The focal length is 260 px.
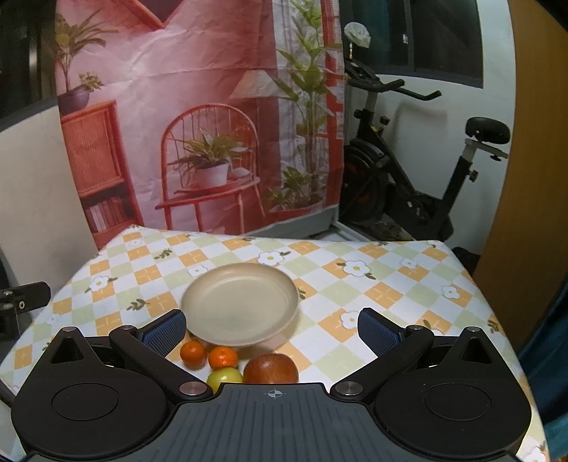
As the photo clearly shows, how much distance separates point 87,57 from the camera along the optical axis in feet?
1.74

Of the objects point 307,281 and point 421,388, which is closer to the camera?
point 421,388

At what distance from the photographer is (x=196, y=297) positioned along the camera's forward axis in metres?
0.45

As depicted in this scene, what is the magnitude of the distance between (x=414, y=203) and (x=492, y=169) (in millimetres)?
518

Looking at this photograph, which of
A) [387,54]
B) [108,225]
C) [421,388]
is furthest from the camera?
[387,54]

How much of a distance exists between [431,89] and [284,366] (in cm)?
148.2

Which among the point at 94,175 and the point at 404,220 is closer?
the point at 94,175

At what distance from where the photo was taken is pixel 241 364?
0.34m

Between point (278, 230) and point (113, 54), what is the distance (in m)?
1.08

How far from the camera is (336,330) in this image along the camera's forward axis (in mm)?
386

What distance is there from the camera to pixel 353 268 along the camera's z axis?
0.51m

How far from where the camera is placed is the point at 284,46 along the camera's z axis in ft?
2.87

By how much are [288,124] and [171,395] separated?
1180mm

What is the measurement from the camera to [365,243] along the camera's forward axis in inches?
23.57

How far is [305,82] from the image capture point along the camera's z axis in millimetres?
1014

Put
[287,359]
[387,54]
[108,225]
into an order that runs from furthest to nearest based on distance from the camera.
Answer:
[387,54], [108,225], [287,359]

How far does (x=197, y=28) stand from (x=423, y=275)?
3.425 feet

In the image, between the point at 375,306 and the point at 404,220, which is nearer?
the point at 375,306

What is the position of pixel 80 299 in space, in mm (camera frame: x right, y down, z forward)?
(-411, 109, 451)

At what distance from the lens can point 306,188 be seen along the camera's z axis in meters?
1.29

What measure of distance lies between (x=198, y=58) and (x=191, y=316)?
872 mm

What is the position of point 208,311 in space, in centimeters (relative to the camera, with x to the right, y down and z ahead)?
(-10.6, 10.5, 42.7)

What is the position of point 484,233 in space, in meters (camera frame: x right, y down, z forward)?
(1.113, -0.078, 1.058)
